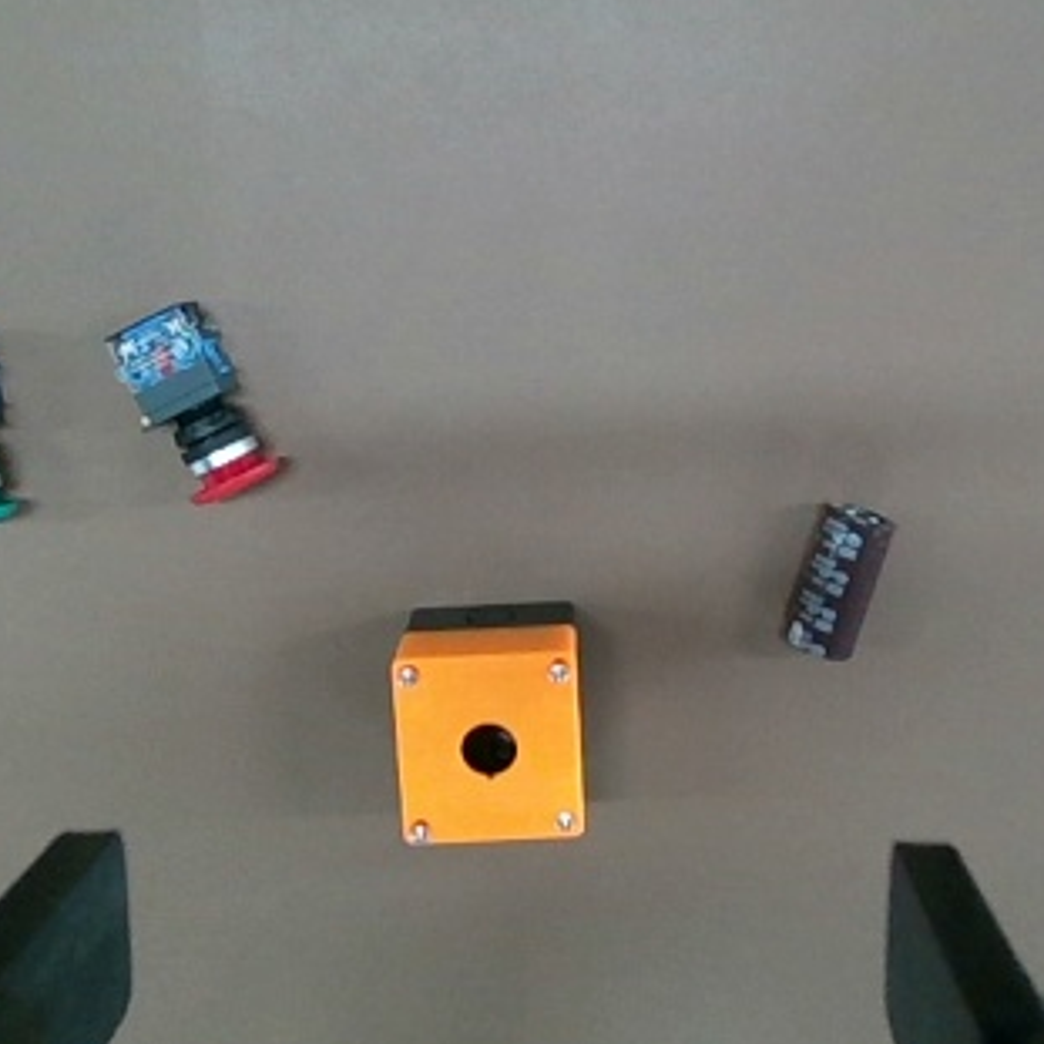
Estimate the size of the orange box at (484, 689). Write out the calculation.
Real size ≈ 9.3 cm
Edges: (482, 608), (490, 839)
Apparent size = sqrt((490 - 482)^2 + (839 - 608)^2) = 231 px
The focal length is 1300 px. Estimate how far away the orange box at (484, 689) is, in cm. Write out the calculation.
Distance from the camera = focal length * real size / apparent size = 1300 * 9.3 / 231 = 52.3 cm
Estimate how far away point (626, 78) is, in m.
0.527
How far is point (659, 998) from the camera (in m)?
0.600
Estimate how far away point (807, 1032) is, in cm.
60.6
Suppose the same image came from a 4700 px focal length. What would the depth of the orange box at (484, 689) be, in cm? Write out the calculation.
Distance from the camera = focal length * real size / apparent size = 4700 * 9.3 / 231 = 189.2 cm
